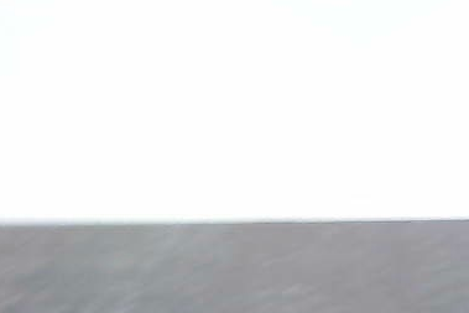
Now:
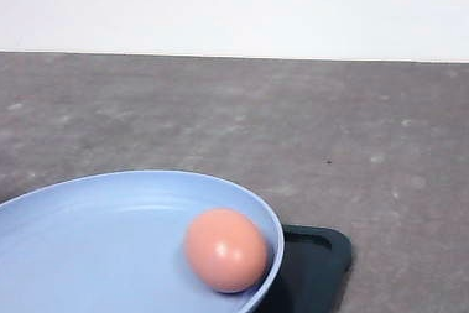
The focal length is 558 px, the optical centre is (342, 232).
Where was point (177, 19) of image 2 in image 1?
[62, 192]
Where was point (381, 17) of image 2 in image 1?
[262, 185]
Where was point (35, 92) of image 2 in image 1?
out of view
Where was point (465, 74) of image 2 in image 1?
[340, 233]
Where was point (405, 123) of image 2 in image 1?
[289, 292]
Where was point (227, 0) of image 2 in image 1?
[113, 174]
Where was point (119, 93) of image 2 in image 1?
[1, 275]
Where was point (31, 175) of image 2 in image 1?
out of view
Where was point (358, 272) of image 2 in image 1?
out of view
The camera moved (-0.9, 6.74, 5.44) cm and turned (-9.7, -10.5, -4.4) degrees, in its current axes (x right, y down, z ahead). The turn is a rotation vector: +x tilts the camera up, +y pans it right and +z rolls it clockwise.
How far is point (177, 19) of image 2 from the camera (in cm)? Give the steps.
Match in image 1: (62, 192)
Lens distortion: small
With the camera's turn undone = (62, 192) rotated by (9.7, 10.5, 4.4) degrees = (182, 84)
Parallax in y = 84 - 19 = 65 px
Pixels from centre = 84 - 232 = -148 px
Depth = (focal length * move down - pixels from centre * move ahead) / parallax = (558 * 6.74 - (-148) * 5.44) / 65 = (3760.92 - (-805.12)) / 65 = 4566.04 / 65 = 70.2 cm
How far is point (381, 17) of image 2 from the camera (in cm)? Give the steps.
Match in image 1: (262, 185)
Lens distortion: small
With the camera's turn undone = (262, 185) rotated by (9.7, 10.5, 4.4) degrees = (372, 86)
Parallax in y = 86 - 17 = 69 px
Pixels from centre = 86 - 232 = -146 px
Depth = (focal length * move down - pixels from centre * move ahead) / parallax = (558 * 6.74 - (-146) * 5.44) / 69 = (3760.92 - (-794.24)) / 69 = 4555.16 / 69 = 66.0 cm
